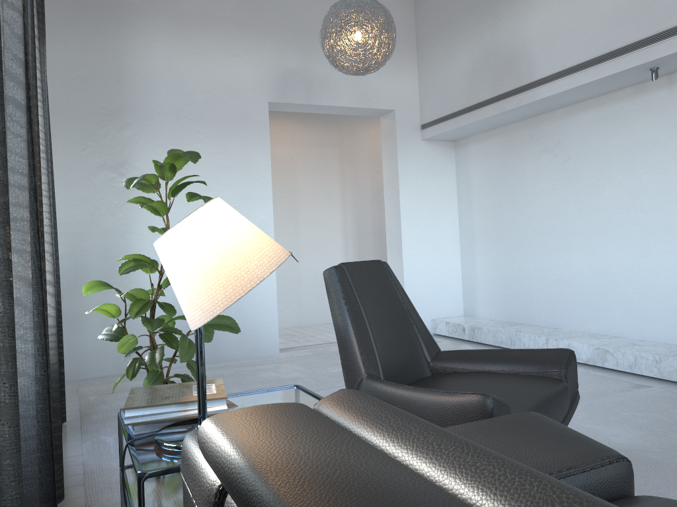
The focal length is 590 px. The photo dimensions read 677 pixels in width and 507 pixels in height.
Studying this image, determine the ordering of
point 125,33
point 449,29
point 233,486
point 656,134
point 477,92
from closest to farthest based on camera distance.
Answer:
point 233,486
point 656,134
point 125,33
point 477,92
point 449,29

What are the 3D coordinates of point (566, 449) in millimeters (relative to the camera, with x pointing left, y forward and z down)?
(-498, 1280, 480)

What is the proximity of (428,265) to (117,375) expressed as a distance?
2.92 metres

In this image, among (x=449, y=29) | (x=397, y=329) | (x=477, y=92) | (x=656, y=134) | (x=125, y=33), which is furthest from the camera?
(x=449, y=29)

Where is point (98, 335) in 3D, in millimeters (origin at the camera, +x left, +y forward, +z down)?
(1809, 4410, 792)

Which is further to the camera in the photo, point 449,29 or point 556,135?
point 449,29

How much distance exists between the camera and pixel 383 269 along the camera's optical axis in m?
2.45

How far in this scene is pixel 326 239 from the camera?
697cm

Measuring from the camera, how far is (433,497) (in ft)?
2.00

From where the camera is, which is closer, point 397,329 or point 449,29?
point 397,329

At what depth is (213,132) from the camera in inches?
191

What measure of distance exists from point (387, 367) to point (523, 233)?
318 cm

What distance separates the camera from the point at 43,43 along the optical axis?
2.89m

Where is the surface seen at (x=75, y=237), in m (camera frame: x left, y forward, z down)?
(1.97, 4.37, 0.05)

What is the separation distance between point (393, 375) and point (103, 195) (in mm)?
3140

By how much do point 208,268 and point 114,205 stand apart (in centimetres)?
343

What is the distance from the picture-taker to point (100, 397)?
3.68 metres

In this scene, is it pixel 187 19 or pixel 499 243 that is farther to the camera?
pixel 499 243

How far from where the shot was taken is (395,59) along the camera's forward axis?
5.61 meters

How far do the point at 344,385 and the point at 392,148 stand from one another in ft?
8.92

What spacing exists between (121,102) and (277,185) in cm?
244

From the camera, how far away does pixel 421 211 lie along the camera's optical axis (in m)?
5.66

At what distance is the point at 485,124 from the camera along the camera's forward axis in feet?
16.6
